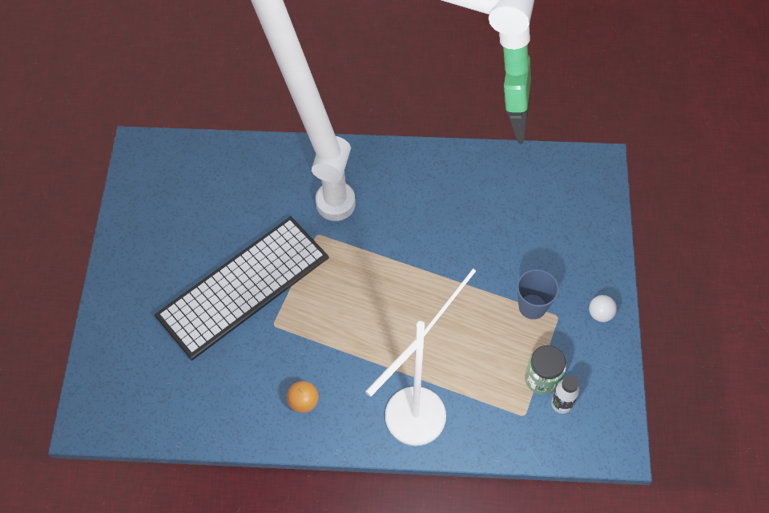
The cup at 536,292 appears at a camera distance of 2.08 m.
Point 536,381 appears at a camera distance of 1.94 m.
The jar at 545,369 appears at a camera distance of 1.91 m.
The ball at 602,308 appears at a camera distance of 2.02 m.
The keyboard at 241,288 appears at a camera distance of 2.09 m.
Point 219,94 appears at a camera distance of 3.12 m.
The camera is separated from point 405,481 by 2.55 m.
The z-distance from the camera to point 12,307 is 2.79 m.
